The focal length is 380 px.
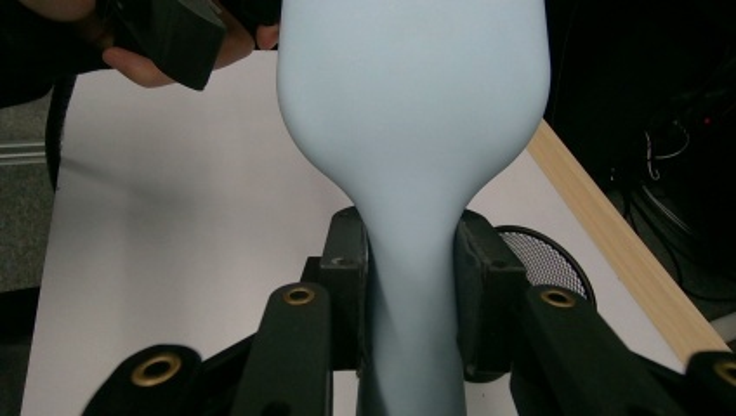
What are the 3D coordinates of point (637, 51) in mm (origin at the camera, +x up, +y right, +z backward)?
(459, 792, -1096)

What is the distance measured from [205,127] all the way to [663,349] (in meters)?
0.498

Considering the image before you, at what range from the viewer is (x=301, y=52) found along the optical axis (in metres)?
0.074

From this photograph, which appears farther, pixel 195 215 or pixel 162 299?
pixel 195 215

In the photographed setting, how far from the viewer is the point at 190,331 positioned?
0.278 metres

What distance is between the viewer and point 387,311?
0.276 feet

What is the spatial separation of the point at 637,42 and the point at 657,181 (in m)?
0.673

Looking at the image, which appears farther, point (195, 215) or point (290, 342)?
point (195, 215)

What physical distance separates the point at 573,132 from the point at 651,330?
45.59 inches

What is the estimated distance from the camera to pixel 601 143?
128.2 centimetres

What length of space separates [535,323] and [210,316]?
0.911 feet

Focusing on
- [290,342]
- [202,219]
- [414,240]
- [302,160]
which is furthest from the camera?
[302,160]

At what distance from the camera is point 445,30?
71 millimetres

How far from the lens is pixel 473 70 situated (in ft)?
0.234

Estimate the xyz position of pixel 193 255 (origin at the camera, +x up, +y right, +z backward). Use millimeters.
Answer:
(-40, -144, -313)

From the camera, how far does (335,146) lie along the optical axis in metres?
0.075

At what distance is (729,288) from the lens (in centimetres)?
149.2

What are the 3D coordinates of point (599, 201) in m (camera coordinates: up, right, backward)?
(0.007, 0.297, -0.479)

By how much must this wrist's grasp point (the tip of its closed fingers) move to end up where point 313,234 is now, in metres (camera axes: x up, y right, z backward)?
(-0.018, -0.058, -0.235)

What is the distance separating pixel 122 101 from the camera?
391 mm

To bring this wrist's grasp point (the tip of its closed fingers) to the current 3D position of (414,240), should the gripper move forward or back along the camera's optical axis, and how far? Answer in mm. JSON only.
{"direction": "back", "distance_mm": 32}

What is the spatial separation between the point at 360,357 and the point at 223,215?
295mm

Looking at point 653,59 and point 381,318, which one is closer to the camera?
point 381,318

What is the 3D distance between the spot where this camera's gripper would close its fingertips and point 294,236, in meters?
0.243

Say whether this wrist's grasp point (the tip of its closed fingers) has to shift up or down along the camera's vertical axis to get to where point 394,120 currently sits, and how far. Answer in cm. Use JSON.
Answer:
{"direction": "up", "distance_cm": 2.4}

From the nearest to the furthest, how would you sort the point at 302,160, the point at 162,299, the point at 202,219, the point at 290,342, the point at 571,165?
1. the point at 290,342
2. the point at 162,299
3. the point at 202,219
4. the point at 302,160
5. the point at 571,165

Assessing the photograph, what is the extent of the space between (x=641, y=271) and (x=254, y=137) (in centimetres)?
45.8
